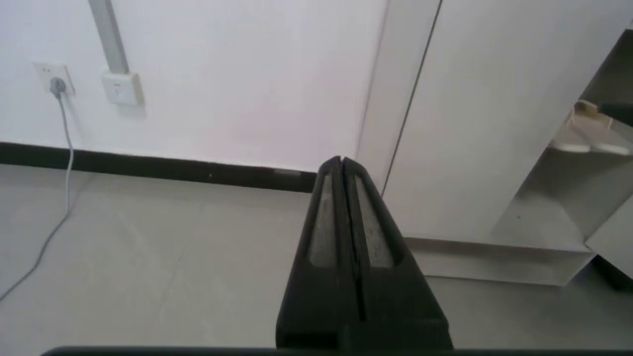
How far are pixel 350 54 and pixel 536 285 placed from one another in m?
0.798

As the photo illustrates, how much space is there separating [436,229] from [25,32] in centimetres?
106.2

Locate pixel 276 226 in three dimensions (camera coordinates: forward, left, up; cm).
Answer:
(89.3, 10.9, -12.4)

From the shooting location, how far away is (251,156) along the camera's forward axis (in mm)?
943

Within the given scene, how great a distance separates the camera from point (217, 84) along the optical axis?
817 millimetres

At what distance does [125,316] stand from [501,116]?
2.781ft

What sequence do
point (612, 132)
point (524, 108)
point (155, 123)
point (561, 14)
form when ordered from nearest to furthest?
point (561, 14), point (524, 108), point (612, 132), point (155, 123)

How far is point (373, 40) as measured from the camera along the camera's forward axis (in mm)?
754

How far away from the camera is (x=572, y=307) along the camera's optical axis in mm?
833

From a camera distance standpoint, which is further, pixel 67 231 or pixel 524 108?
pixel 67 231

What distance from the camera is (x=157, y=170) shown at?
3.119ft

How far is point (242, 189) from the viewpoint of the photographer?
0.969m

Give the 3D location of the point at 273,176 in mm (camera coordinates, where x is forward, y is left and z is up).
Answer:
(967, 127, 17)

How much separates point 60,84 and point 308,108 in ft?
2.094

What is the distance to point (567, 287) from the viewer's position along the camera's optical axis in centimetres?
87.7

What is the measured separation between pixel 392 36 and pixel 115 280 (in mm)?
782

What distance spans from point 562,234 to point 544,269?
0.139 metres

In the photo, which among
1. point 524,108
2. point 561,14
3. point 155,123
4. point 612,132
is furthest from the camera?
point 155,123

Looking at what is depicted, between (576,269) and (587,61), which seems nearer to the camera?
(587,61)

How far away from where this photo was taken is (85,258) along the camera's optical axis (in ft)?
2.519

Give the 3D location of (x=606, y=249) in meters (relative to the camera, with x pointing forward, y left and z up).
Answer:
(0.729, -0.673, -0.156)

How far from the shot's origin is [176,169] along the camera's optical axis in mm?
949

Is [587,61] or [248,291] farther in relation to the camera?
[248,291]
